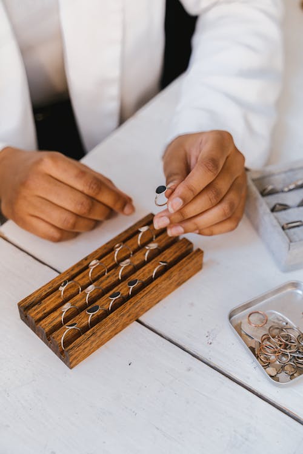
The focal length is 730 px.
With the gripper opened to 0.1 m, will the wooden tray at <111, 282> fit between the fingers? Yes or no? Yes
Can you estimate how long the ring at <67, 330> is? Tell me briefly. Roughly 0.023 m at its longest.
